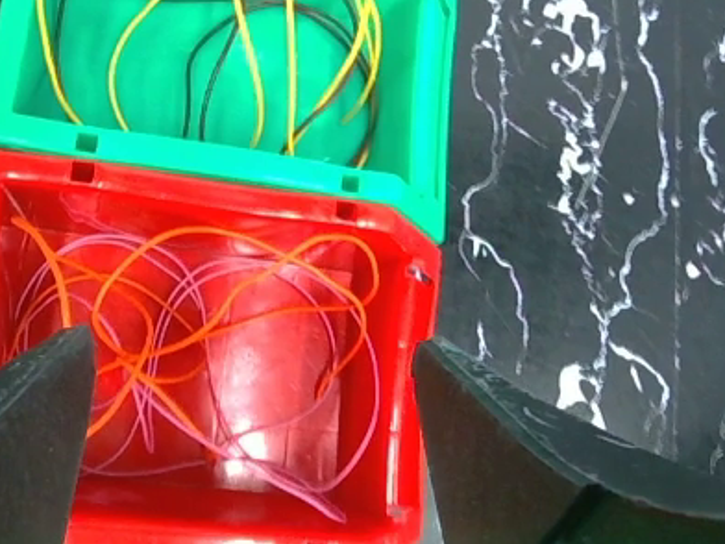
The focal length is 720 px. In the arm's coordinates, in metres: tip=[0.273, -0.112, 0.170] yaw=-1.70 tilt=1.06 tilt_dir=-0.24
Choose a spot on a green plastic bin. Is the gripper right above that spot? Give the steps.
Green plastic bin: at (19, 113)
Where the gripper would land: (187, 369)
Gap right in the picture: about -0.064 m
Gap up in the picture: about 0.080 m
Picture right, in the arm's axes = (cos(yaw), sin(yaw)) = (cos(-1.70), sin(-1.70)) = (-0.129, -0.992)
Picture up, in the arm's axes = (-sin(yaw), cos(yaw)) = (0.992, -0.129)
Move = gap right * picture right + gap up * picture up = -0.064 * (-0.129, -0.992) + 0.080 * (0.992, -0.129) = (0.088, 0.053) m
Target = tip + move = (0.273, -0.112) + (0.088, 0.053) = (0.361, -0.059) m
Length of the move = sqrt(0.088^2 + 0.053^2) = 0.103 m
Lined up (within 0.02 m)? 0.103 >= 0.02, so no
